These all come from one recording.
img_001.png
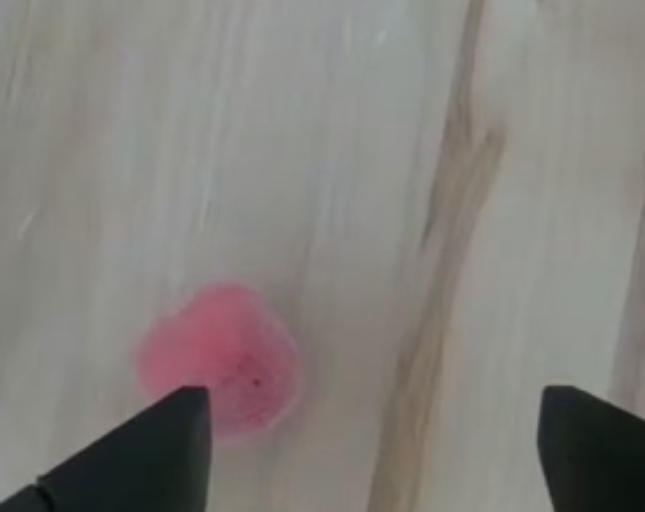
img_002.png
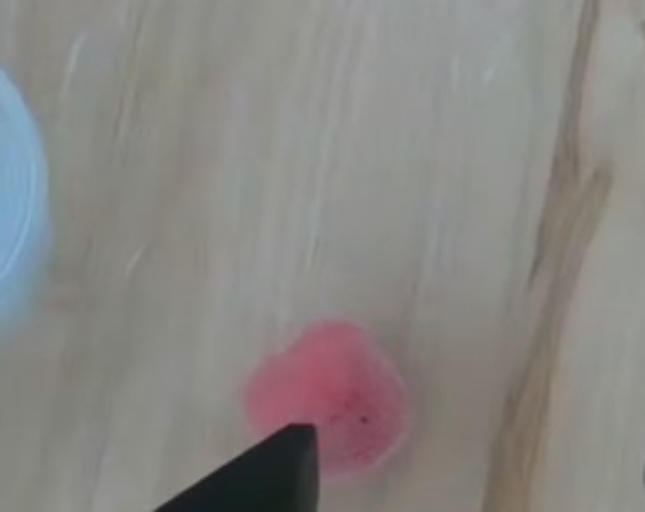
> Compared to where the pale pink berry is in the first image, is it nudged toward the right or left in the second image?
right
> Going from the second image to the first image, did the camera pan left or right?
right
